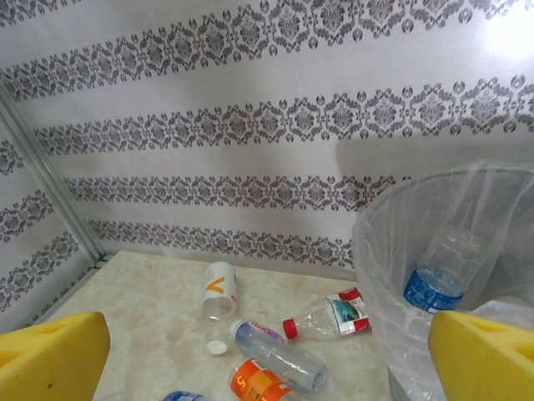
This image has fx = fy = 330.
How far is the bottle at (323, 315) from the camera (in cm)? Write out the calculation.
Actual span ≈ 6.9 cm
Edge pixels: (318, 299), (331, 339)
Span in pixels = √((331 − 318)² + (339 − 299)²) = 42 px
Depth = focal length × actual span ÷ span in pixels = 330 × 6.9 ÷ 42 = 54.2 cm
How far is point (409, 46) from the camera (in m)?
0.402
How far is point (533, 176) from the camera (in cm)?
36.7
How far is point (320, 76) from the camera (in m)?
0.464
